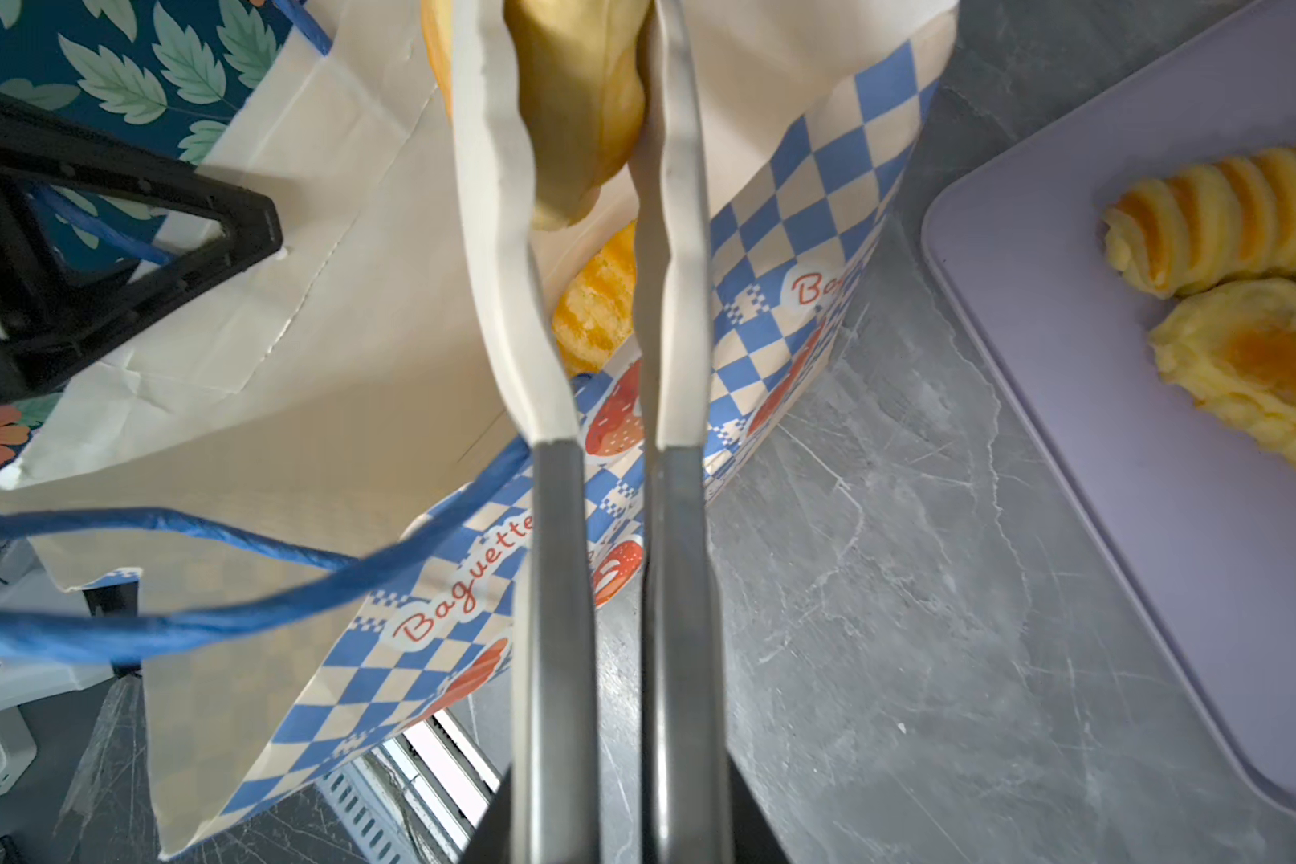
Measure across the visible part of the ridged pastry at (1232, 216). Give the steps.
Real size ~ 6.3 cm
Edges: (1223, 159), (1242, 279)
Size in pixels = sqrt((1242 - 1223)**2 + (279 - 159)**2) = 121 px
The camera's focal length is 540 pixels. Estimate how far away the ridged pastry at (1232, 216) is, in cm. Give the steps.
Depth = focal length * real size / size in pixels = 540 * 6.3 / 121 = 28.1 cm
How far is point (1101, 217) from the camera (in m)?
0.334
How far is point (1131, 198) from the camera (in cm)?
31.0
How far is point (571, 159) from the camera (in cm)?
9.8
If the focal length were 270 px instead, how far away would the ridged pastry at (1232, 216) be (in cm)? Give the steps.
Depth = focal length * real size / size in pixels = 270 * 6.3 / 121 = 14.1 cm
